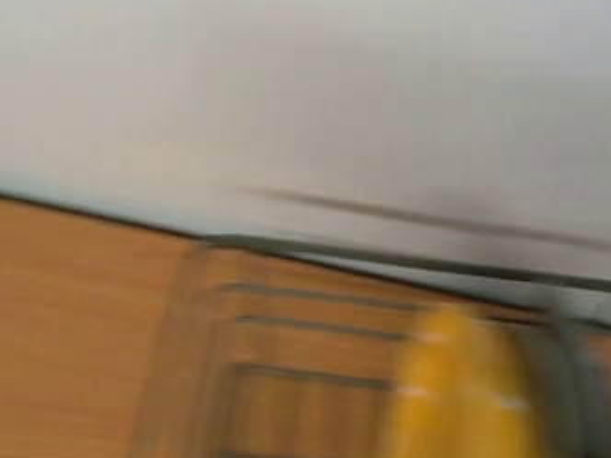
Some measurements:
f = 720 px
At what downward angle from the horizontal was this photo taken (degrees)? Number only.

56

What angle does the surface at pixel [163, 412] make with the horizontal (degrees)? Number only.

0

